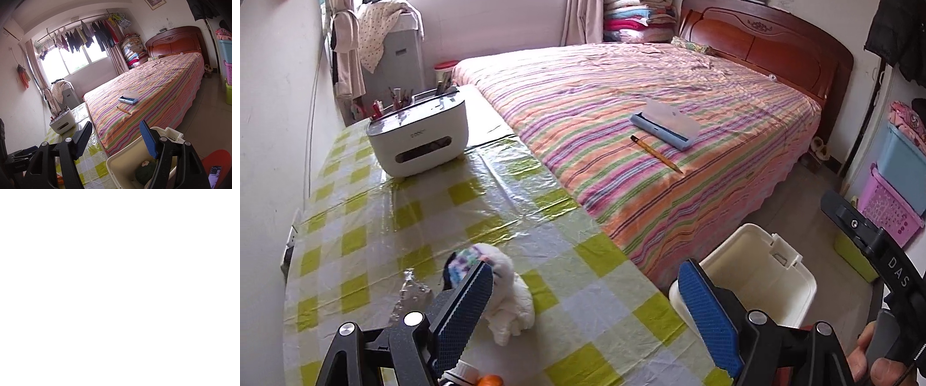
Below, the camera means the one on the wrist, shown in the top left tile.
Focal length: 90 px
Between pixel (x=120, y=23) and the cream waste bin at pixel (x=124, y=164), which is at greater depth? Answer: pixel (x=120, y=23)
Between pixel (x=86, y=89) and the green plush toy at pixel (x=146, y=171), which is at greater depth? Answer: pixel (x=86, y=89)
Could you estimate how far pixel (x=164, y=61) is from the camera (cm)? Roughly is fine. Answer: about 127 centimetres
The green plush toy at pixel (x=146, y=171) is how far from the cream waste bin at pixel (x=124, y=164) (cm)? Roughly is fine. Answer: about 10 centimetres
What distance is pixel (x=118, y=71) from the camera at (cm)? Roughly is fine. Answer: about 299 centimetres
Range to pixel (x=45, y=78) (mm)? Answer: about 1457 millimetres
